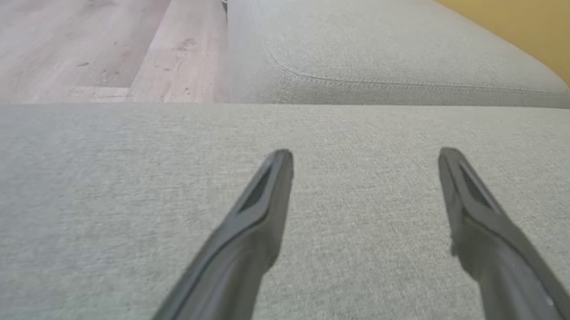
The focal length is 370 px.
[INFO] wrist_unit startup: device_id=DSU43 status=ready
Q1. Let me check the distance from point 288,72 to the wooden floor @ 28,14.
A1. 55.2 inches

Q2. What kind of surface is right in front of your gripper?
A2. A grey fabric-covered surface

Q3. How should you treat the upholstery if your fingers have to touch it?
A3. Touch it lightly and avoid dragging the fingertips, so the fabric doesn't snag.

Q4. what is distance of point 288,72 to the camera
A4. 19.3 inches

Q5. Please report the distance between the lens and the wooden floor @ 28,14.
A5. 58.0 inches

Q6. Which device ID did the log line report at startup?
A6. The log line reported the device ID DSU43.

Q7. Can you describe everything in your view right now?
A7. My two dark gripper fingers are open over a plain grey fabric surface, with nothing between them. Behind it is another grey upholstered piece with a visible seam. There are light wood-look floorboards at the upper left and a yellow area at the upper right.

